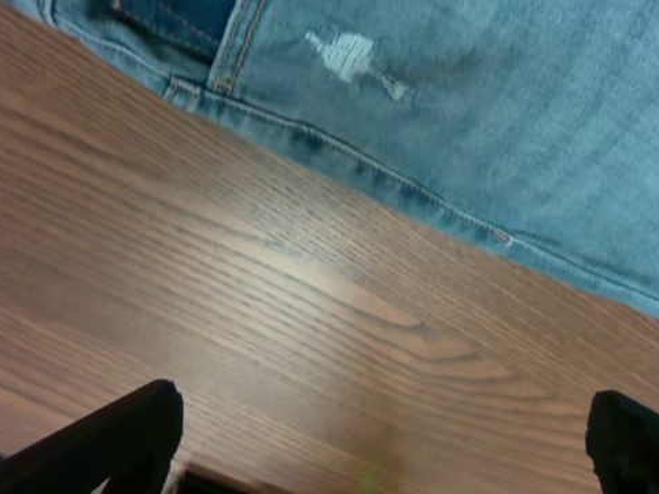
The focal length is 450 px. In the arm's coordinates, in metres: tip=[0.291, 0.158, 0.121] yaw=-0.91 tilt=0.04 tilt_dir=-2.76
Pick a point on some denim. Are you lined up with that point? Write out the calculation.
Denim: at (593, 132)
Where the gripper would land: (390, 187)
Gap right in the picture ≈ 0.088 m
Gap up in the picture ≈ 0.027 m
Picture right, in the arm's axes = (cos(yaw), sin(yaw)) = (cos(-0.91), sin(-0.91)) = (0.614, -0.790)
Picture up, in the arm's axes = (-sin(yaw), cos(yaw)) = (0.790, 0.614)
Move = gap right · picture right + gap up · picture up = 0.088 · (0.614, -0.790) + 0.027 · (0.790, 0.614) = (0.075, -0.053) m
Goal = tip + move = (0.291, 0.158) + (0.075, -0.053) = (0.366, 0.105) m
Distance to move = √(0.075² + (-0.053)²) = 0.092 m
Lined up (within 0.02 m)? 0.092 ≥ 0.02, so no
